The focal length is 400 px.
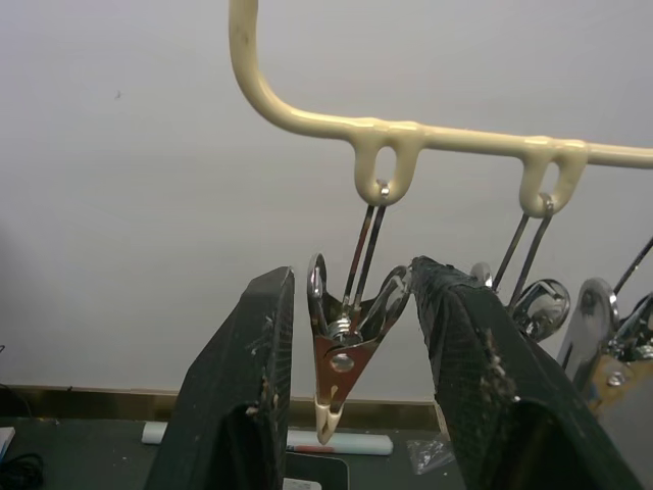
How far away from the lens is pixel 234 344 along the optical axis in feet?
0.225

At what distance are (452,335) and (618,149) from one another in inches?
4.36

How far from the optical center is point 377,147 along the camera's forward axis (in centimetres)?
11.6

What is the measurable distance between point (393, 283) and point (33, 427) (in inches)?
46.93

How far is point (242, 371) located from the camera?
0.209 ft

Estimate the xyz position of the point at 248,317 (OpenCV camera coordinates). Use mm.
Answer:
(-14, 14, 75)

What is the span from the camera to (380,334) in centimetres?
11.8

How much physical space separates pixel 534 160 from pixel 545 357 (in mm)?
91

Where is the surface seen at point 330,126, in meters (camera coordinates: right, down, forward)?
(0.001, -0.034, 0.120)

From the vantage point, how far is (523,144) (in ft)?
0.423

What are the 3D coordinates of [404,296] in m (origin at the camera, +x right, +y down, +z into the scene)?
(0.022, 0.015, 0.112)

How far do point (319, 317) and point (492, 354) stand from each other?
61 mm

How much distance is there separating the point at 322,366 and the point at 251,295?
5.3 cm

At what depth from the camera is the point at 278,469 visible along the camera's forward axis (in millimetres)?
66

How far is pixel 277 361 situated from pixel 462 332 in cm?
3.3

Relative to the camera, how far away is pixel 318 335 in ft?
0.395

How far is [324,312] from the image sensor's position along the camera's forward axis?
12.3cm

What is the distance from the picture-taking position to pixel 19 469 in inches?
34.32
